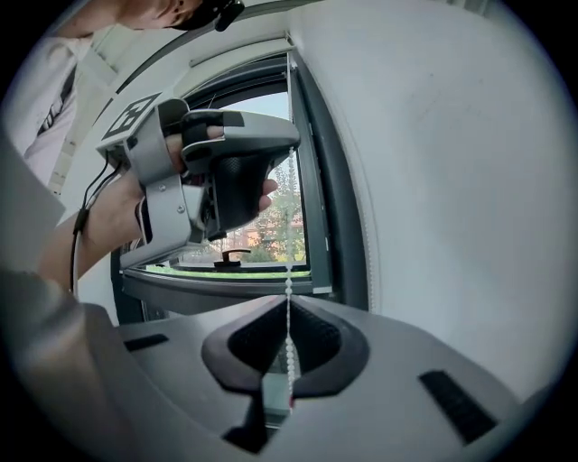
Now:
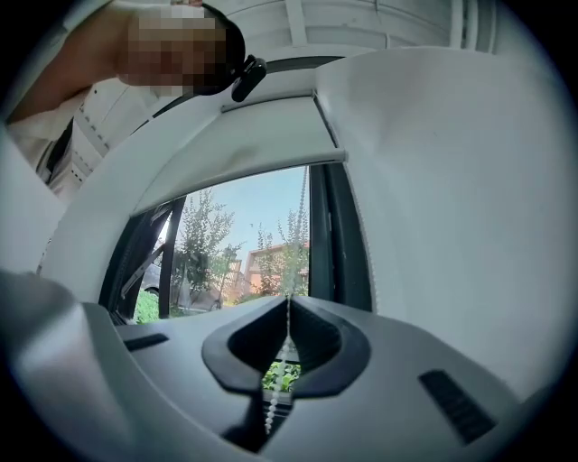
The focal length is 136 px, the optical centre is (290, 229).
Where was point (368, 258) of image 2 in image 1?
[342, 135]
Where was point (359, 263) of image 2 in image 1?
[336, 140]
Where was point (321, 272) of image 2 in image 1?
[308, 157]
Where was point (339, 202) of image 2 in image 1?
[316, 108]
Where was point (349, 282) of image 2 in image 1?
[330, 152]
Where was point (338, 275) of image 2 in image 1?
[321, 155]
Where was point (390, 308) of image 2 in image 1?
[358, 147]
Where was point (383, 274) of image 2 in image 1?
[350, 133]
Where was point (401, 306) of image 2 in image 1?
[362, 136]
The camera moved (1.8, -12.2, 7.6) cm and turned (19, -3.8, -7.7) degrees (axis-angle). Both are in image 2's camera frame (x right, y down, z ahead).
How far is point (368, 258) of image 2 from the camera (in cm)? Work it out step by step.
Same point in image 1: (342, 135)
Lens distortion: too large to triangulate
Estimated depth ≈ 17.5 cm
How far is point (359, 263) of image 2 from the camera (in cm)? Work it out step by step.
Same point in image 1: (336, 140)
Lens distortion: too large to triangulate
Estimated depth ≈ 18.3 cm
